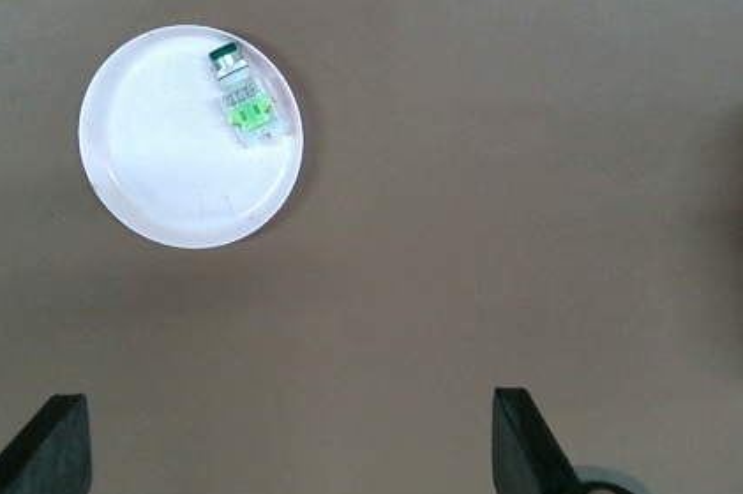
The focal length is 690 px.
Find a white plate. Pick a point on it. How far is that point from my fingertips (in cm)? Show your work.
Where the fingertips would meet: pixel (296, 405), depth ≈ 16.4 cm
White plate: pixel (166, 164), depth ≈ 57.8 cm
Ahead = object depth - fingertip depth = 57.8 - 16.4 = 41.4 cm
Right of the fingertips ≈ -13.5 cm
Down from the fingertips ≈ -4.7 cm
Distance = sqrt(ahead^2 + right^2 + down^2) = sqrt(41.4^2 + (-13.5)^2 + (-4.7)^2) = 43.8 cm
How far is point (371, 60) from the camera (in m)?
0.561
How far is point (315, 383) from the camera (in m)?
0.606
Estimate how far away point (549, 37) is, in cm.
55.5
